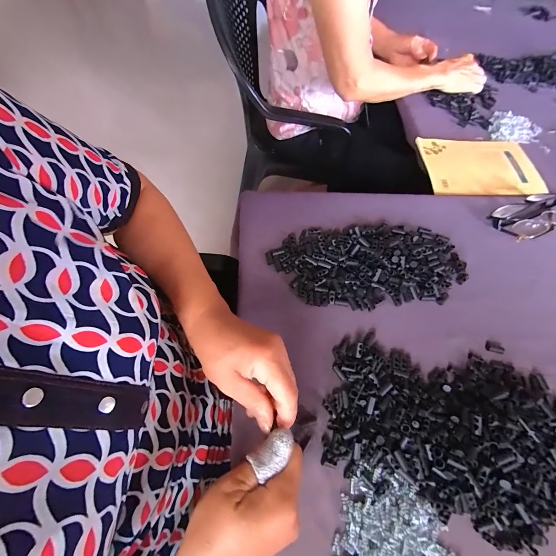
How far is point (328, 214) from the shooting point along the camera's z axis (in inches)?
17.50

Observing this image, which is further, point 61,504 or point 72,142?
point 72,142

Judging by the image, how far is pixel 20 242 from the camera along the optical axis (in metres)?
0.171

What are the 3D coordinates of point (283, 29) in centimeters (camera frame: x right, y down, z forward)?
(1.0, -50.7, 53.5)

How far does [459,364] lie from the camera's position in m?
0.372

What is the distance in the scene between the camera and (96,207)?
0.838 feet

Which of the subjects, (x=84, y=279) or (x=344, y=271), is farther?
(x=344, y=271)

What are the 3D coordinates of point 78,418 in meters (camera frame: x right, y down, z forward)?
(-0.130, 0.090, 0.181)

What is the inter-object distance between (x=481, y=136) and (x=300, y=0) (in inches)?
18.13

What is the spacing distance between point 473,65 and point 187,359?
2.672ft

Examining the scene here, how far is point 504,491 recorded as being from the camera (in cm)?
29.7

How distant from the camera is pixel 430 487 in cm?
30.5

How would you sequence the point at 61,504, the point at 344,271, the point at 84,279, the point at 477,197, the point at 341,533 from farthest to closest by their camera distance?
the point at 477,197, the point at 344,271, the point at 341,533, the point at 84,279, the point at 61,504

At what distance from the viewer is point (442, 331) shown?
38.9cm

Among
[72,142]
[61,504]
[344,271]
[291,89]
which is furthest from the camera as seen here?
[291,89]

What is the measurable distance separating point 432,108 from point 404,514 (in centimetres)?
73.4

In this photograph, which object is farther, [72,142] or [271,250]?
[271,250]

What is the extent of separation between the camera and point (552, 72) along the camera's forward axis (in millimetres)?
715

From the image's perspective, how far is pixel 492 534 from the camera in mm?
300

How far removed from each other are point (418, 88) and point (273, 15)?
13.15 inches

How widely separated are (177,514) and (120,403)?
0.185 metres

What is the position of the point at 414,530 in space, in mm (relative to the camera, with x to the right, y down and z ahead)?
(128, 238, 289)

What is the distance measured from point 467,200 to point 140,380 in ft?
1.822
